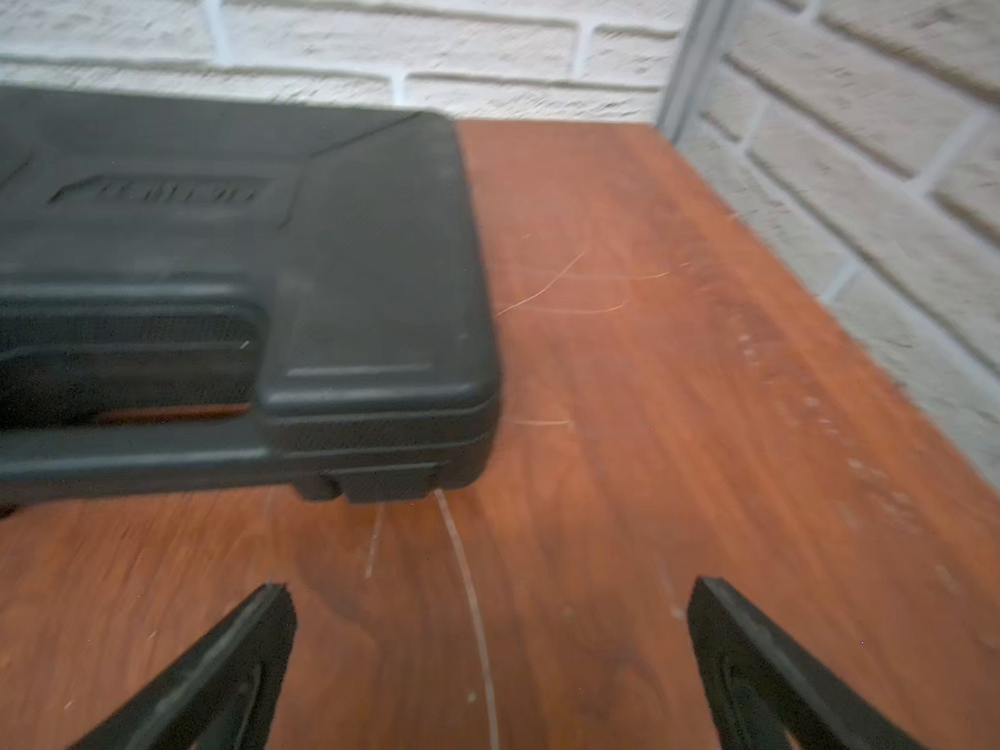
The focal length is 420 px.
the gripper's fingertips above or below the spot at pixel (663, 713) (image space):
Above
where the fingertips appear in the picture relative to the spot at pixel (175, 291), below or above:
Below
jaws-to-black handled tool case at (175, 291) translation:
Left 10.1 centimeters, up 4.9 centimeters, forward 6.4 centimeters
